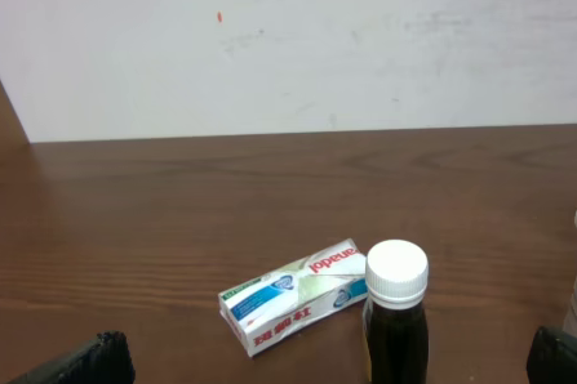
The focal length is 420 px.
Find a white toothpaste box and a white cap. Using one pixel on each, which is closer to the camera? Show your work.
White toothpaste box: pixel (274, 304), depth: about 28.7 cm
White cap: pixel (398, 259), depth: about 19.8 cm
Comparison: 19.8 < 28.7
Closer to the camera: white cap
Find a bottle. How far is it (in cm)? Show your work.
Position in the image: (395, 327)
Opposite edges: (364, 334), (427, 334)
Size in the image = 427 - 364 = 63 px
Physical size: about 3.1 cm
Distance from the camera = focal length * physical size / size in the image = 420 * 3.1 / 63 = 20.7 cm
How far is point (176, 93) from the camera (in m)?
0.620
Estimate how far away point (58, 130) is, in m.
0.673
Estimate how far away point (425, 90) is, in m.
0.578
